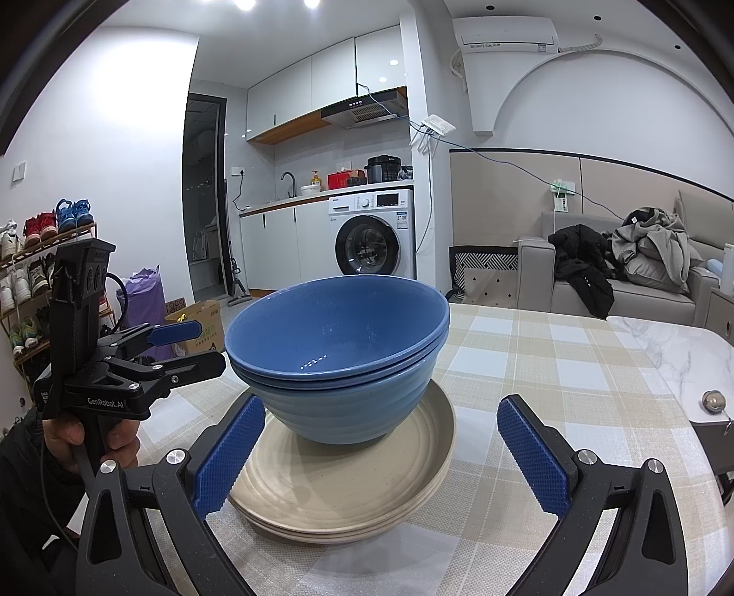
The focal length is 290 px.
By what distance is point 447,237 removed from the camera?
2.232 m

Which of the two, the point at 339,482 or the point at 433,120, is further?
the point at 433,120

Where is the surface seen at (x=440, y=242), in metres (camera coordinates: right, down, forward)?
(0.540, -0.418, 2.035)

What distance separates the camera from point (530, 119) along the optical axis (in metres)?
1.781

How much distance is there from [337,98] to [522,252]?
6.888 ft

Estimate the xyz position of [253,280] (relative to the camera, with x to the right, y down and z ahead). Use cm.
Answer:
(-129.1, -21.0, 304.9)

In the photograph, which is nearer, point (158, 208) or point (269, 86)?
point (158, 208)

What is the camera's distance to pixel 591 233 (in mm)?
1301

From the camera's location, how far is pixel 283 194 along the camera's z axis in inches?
129.16

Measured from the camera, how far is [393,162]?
2255mm

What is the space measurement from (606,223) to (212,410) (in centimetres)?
252.9

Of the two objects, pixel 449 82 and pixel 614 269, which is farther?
pixel 449 82

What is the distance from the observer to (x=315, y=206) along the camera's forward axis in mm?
2342

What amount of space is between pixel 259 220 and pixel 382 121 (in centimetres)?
161.5

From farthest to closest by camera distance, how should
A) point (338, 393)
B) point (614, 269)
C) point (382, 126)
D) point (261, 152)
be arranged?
point (261, 152) > point (382, 126) > point (614, 269) > point (338, 393)

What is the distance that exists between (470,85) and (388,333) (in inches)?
106.72

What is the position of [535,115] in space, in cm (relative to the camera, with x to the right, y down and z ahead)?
(141.0, -161.9, 174.5)

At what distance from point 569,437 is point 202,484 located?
313mm

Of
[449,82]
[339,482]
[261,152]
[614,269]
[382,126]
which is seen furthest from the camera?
[261,152]

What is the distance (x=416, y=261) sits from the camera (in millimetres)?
2020

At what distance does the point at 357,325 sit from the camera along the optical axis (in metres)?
0.284

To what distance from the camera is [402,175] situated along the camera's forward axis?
202.7 centimetres

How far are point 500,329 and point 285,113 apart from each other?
304.6 cm
